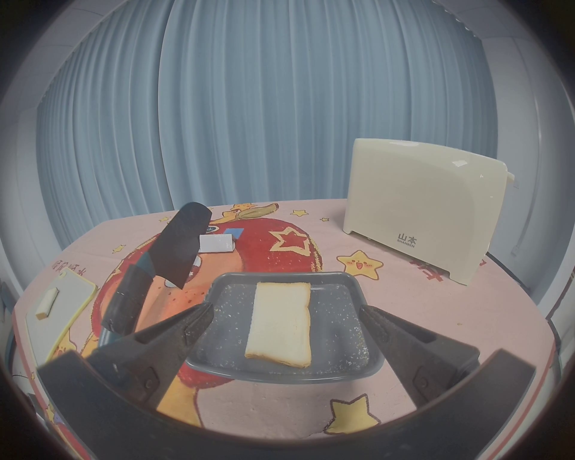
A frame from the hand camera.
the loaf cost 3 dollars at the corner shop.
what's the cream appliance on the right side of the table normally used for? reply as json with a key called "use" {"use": "toasting bread"}
The cream toaster @ x=426, y=203 — depth? Roughly is fine. 6 inches
What's the difference between how far the surface at x=222, y=270 is and how far the surface at x=348, y=362 is from the camera? Roughly is fine. 4 inches
Has the point @ x=338, y=327 got more than 2 inches of space between it and the camera? Return a boolean. true
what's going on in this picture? a gripper is reaching over a pink cartoon-patterned table toward a dark tray with a slice of bread on it, with a cream toaster nearby and blue curtains behind.
What is the depth value of the surface at x=150, y=180? Roughly is fine. 32 inches
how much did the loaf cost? the loaf cost 3 dollars.
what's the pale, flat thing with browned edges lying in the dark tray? it's a slice of bread.
